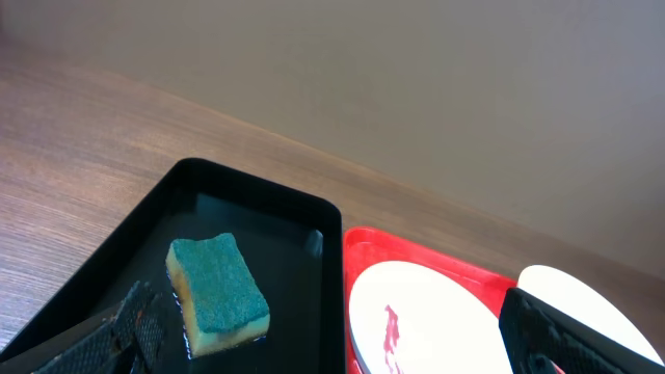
Is the green sponge less broad than 30 millimetres? Return a boolean. false
How should the white plate located at [449, 342] be displaced, using the camera's left/right, up/down and forward/back directions, so that it sits where the green sponge located at [220, 297] is? Measure in mm. 199 left, 74 up, 88 back
Up or down: where is the red tray located at [372, 247] in the image relative to the white plate located at [449, 342]? up
